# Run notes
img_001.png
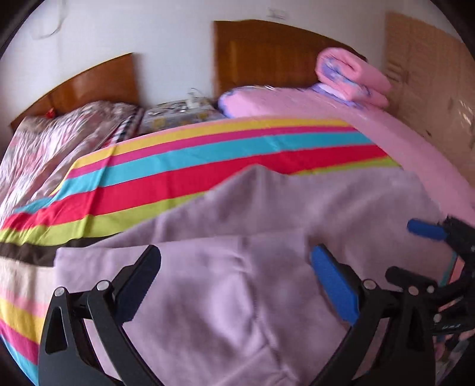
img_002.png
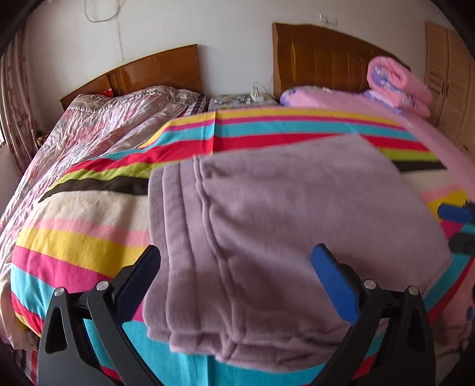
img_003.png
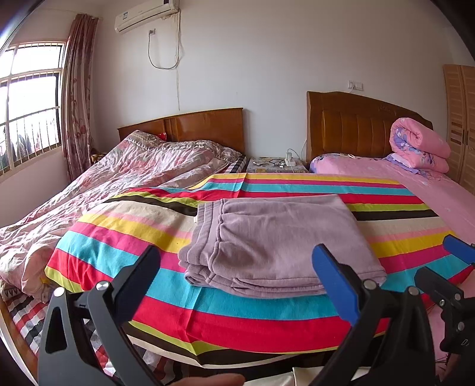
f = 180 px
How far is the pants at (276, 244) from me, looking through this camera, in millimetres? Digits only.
285
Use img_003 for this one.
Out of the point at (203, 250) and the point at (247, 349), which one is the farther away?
point at (203, 250)
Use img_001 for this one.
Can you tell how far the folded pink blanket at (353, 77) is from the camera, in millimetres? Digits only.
942
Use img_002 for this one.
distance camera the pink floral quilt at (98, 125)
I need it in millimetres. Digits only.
991
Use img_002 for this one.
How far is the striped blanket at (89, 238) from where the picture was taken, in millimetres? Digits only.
185
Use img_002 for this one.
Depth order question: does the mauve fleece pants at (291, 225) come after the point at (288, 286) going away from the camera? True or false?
True.
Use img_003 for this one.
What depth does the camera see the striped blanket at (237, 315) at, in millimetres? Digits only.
216
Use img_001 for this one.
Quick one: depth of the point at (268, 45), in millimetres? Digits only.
1064
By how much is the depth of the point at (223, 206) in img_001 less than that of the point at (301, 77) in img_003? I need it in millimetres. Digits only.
1200
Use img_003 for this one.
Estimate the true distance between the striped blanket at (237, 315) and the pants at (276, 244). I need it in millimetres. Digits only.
128
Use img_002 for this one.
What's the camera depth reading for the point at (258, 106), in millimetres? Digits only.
1141
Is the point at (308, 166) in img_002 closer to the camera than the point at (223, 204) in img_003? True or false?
True.
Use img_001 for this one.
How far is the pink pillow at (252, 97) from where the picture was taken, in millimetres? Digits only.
969
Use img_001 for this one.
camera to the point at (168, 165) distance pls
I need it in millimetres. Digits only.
306
